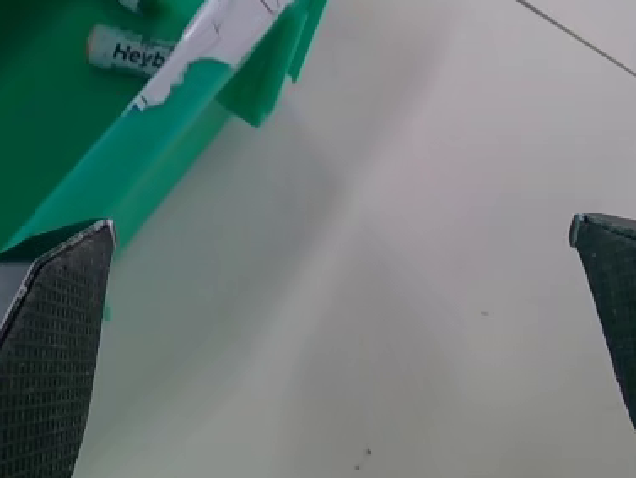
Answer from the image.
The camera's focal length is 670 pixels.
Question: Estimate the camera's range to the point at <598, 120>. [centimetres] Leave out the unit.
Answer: 27.0

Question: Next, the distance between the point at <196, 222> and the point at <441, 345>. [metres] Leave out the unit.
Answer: 0.086

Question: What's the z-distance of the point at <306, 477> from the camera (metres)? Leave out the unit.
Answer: 0.193

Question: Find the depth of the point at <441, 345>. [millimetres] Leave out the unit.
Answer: 216

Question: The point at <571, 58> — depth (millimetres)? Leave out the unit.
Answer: 280

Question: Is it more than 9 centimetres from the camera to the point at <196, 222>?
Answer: Yes

